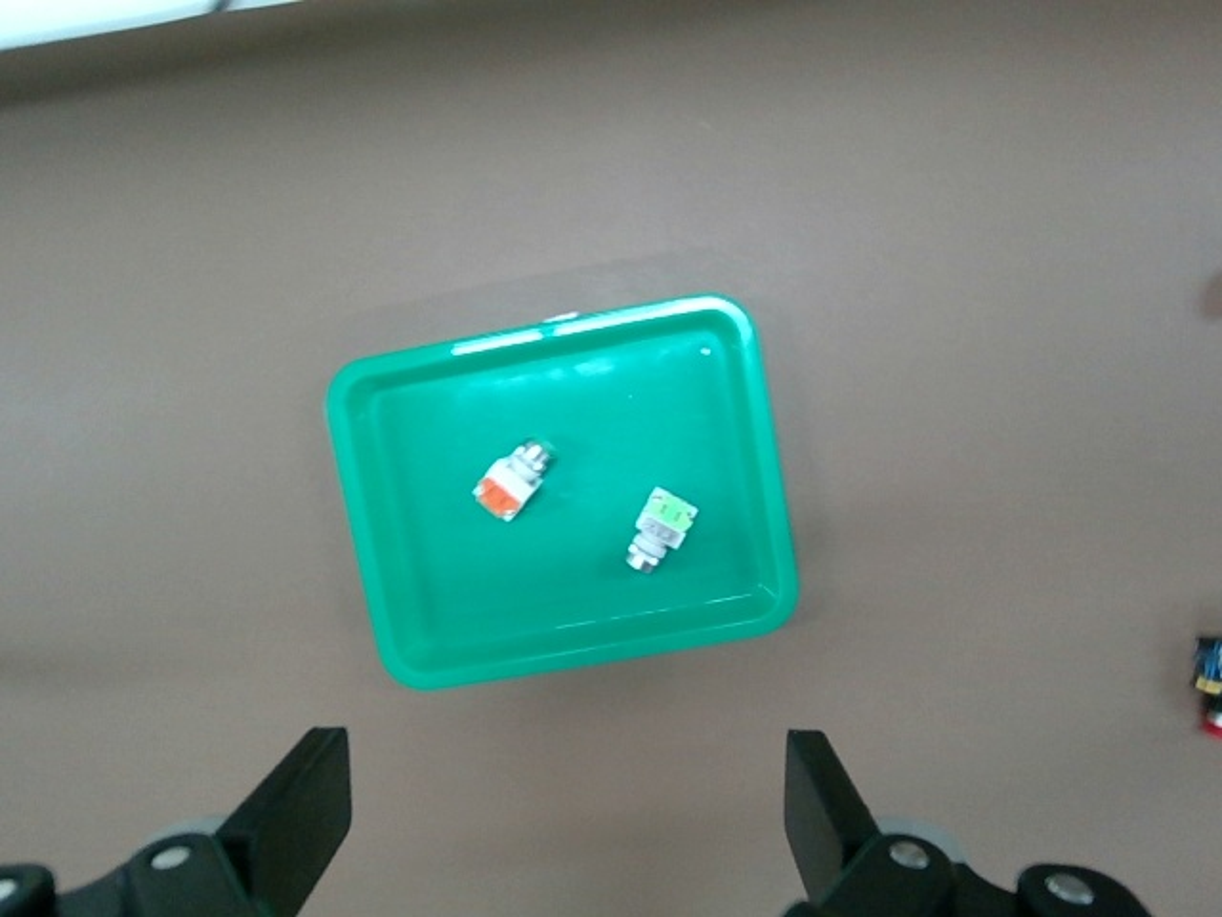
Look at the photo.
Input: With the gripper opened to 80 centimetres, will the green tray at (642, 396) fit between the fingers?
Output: Yes.
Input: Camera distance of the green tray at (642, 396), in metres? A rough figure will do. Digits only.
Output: 0.59
